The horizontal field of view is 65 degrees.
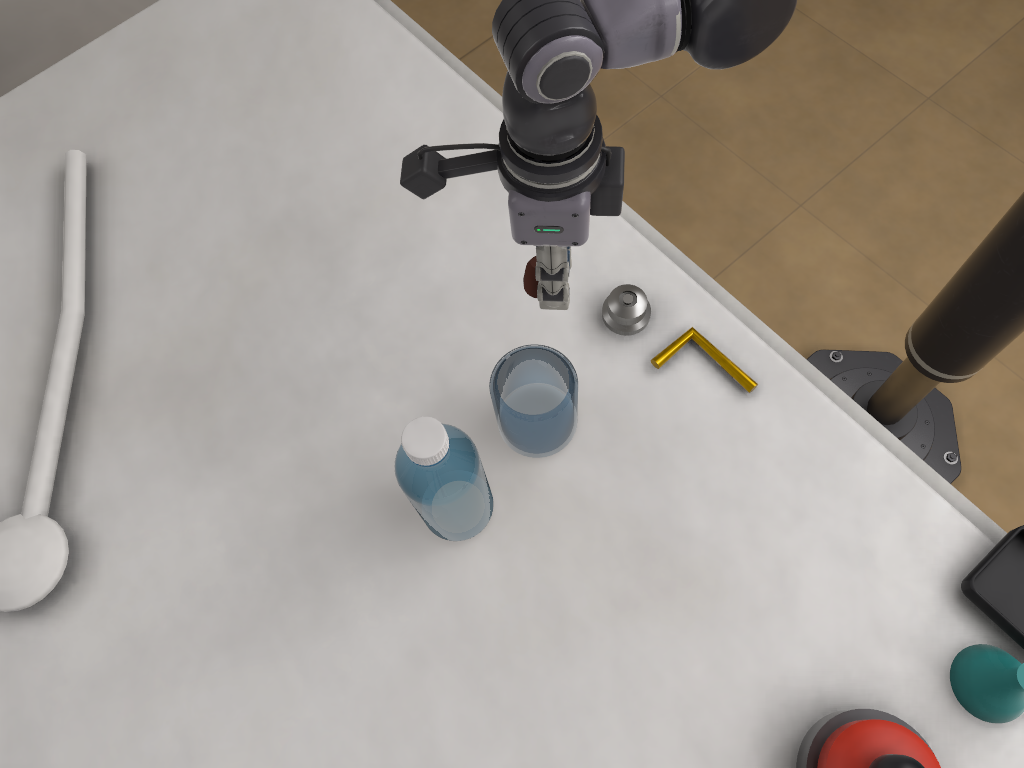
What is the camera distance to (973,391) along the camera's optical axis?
165.3cm

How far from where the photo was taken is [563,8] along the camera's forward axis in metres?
0.41

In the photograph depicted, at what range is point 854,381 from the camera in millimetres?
1562

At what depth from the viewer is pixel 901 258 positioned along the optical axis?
1785mm

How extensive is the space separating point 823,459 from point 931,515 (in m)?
0.10

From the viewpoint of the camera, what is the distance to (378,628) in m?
0.70

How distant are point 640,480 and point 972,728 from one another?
0.32 metres

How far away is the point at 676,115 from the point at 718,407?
141.4 cm

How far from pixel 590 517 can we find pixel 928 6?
6.530 ft

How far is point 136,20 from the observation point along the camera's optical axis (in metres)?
1.01

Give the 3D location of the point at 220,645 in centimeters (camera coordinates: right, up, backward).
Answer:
(-25.4, -22.8, -70.5)

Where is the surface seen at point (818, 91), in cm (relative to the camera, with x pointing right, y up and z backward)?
(75.2, 71.8, -198.3)

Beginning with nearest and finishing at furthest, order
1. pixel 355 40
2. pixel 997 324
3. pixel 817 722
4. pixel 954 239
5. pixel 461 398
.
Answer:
1. pixel 817 722
2. pixel 461 398
3. pixel 355 40
4. pixel 997 324
5. pixel 954 239

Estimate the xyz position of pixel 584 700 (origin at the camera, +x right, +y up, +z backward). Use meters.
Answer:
(0.060, -0.261, -0.667)

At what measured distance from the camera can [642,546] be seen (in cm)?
71.4

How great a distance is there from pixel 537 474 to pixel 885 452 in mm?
316

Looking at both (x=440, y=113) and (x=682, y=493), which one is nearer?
(x=682, y=493)

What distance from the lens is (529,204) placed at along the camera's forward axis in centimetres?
50.4

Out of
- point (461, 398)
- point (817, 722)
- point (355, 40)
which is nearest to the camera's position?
point (817, 722)

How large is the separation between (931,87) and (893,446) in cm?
159.1

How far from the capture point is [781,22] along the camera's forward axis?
1.419ft

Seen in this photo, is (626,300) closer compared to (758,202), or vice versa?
(626,300)

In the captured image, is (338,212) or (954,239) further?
(954,239)
